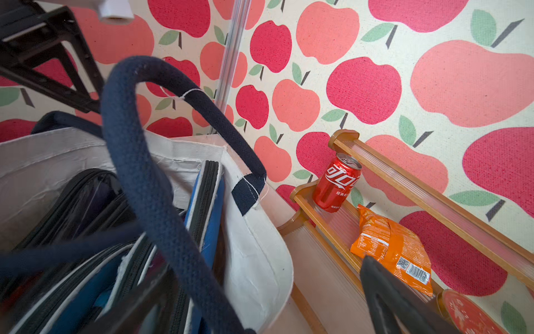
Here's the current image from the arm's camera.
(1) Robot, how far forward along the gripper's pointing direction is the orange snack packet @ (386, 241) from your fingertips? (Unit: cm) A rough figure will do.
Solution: roughly 18 centimetres
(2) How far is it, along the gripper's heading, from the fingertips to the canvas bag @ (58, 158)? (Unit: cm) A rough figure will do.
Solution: roughly 13 centimetres
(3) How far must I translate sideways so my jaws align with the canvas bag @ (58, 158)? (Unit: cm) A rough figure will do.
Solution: left by 24 centimetres
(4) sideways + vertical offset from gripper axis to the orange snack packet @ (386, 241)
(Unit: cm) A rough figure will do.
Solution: right by 21 centimetres, then down by 18 centimetres
